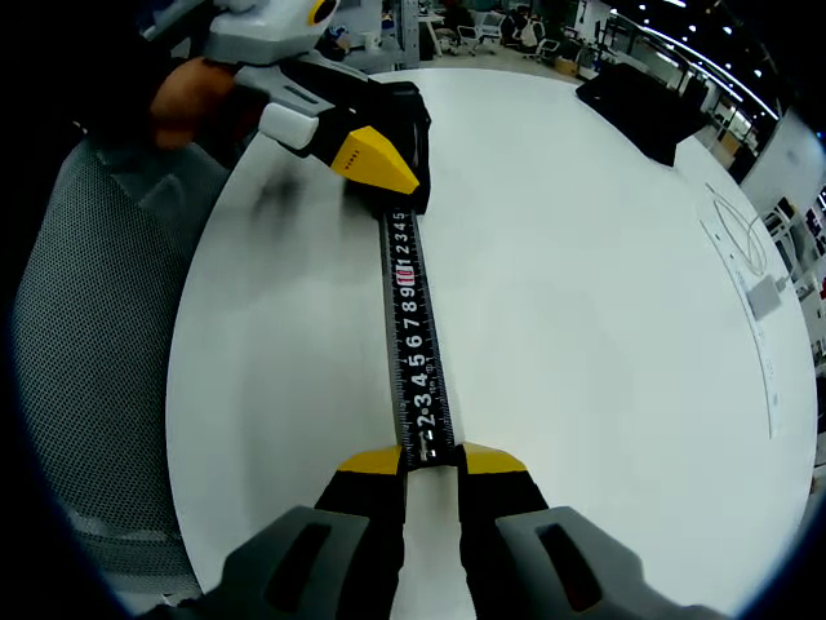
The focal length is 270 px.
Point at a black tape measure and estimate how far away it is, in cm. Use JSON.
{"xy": [417, 377], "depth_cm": 12.4}
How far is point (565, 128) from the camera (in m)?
0.259
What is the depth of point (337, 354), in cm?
14.7
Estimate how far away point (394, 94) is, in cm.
12.3
